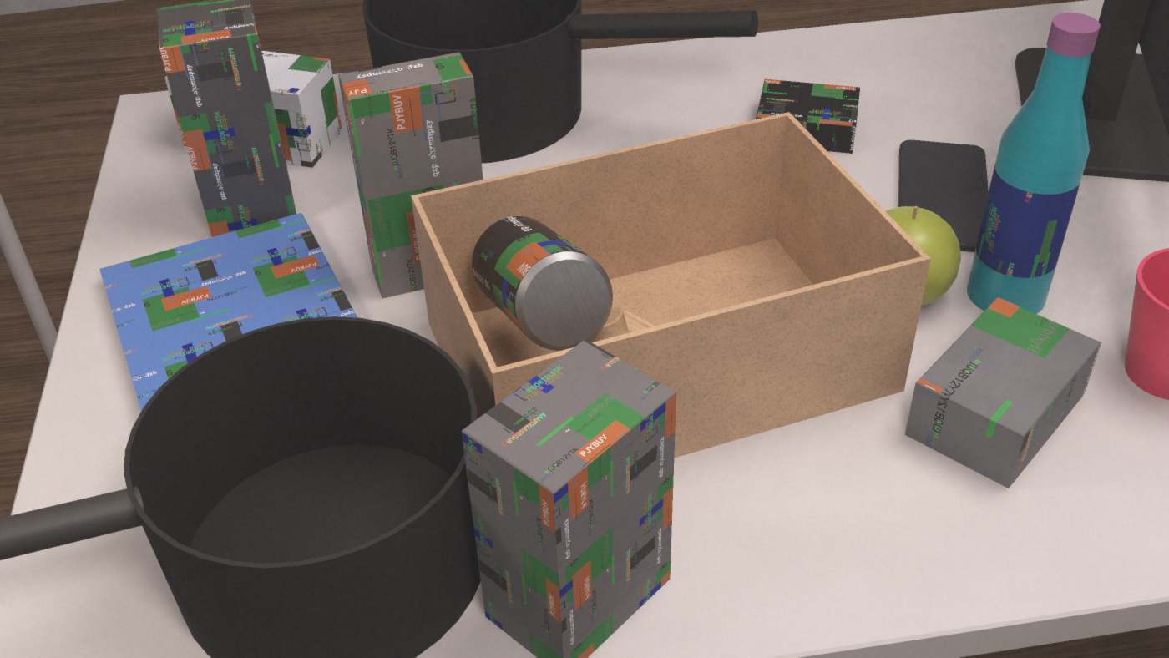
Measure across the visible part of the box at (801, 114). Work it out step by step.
True size ≈ 8.9 cm
Opposite edges: (757, 110), (856, 120)
Size in the image = √((856 - 757)² + (120 - 110)²) = 100 px
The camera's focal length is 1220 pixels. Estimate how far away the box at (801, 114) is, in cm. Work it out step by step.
Distance from the camera = focal length × true size / size in the image = 1220 × 8.9 / 100 = 108.6 cm
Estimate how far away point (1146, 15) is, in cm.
105.9
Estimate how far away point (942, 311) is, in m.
0.945
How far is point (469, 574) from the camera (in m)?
0.733
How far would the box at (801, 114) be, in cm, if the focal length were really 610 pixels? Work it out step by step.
Distance from the camera = focal length × true size / size in the image = 610 × 8.9 / 100 = 54.3 cm
